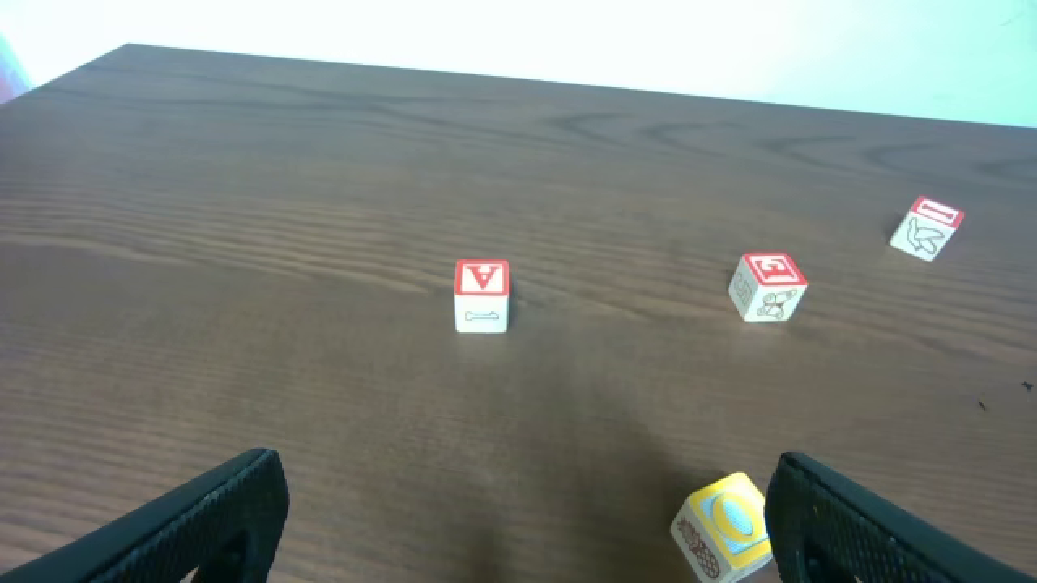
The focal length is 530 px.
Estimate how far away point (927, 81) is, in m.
0.549
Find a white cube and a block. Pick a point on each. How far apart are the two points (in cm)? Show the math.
White cube: at (930, 224), depth ≈ 36.5 cm
Block: at (768, 282), depth ≈ 30.8 cm
Offset in the image plane ≈ 14.8 cm
Depth offset = 36.5 − 30.8 = 5.7 cm
Total distance = √(offset in the image plane² + depth offset²) = √(14.8² + 5.7²) = 15.9 cm
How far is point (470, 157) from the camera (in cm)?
45.1
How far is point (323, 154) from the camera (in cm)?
44.4
